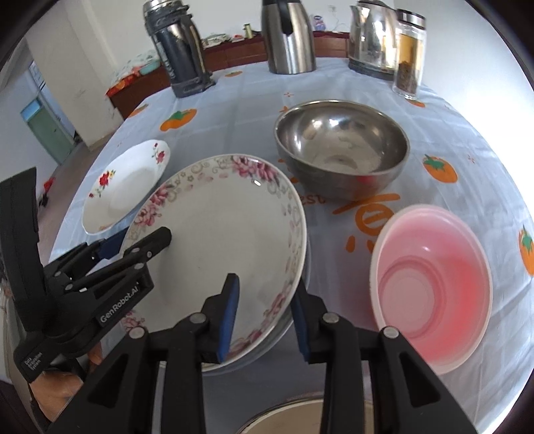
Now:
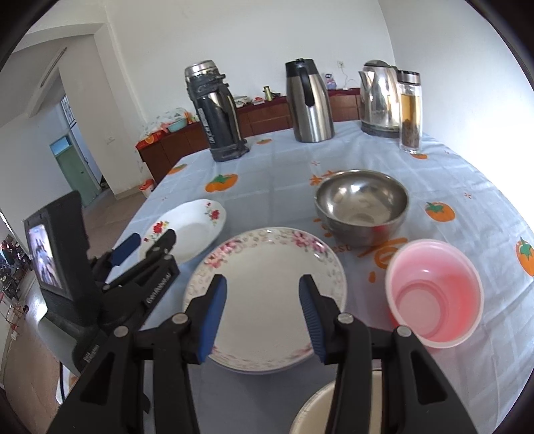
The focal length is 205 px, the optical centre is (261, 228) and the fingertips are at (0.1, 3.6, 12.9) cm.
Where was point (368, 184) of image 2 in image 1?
[353, 118]
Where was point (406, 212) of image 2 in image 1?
[404, 162]
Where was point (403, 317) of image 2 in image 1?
[387, 305]
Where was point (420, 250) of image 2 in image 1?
[421, 219]
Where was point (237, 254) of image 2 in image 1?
[171, 203]
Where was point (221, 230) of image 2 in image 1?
[162, 175]
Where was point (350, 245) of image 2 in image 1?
[323, 196]
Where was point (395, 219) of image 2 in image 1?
[388, 170]
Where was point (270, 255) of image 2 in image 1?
[207, 196]
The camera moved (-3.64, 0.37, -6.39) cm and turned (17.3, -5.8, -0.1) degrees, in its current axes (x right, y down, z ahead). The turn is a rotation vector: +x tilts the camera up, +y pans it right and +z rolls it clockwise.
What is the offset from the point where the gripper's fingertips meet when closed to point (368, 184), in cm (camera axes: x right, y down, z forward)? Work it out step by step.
Match in image 1: (353, 118)
Lens distortion: too large to triangulate
Depth by eye ≈ 26.3 cm
Right of the camera ≈ 15.6 cm
Down from the camera ≈ -6.4 cm
Offset = (right, down, depth) − fingertips = (15.6, -6.4, 26.3) − (0.1, 3.6, 12.9) = (15.5, -10.0, 13.4) cm
Is that point where the fingertips would close? no
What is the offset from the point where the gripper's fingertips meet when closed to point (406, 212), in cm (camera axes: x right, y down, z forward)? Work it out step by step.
Match in image 1: (404, 162)
Lens distortion: too large to triangulate
Depth by eye ≈ 19.2 cm
Right of the camera ≈ 16.7 cm
Down from the camera ≈ -1.9 cm
Offset = (right, down, depth) − fingertips = (16.7, -1.9, 19.2) − (0.1, 3.6, 12.9) = (16.6, -5.5, 6.3) cm
Is that point where the fingertips would close? no
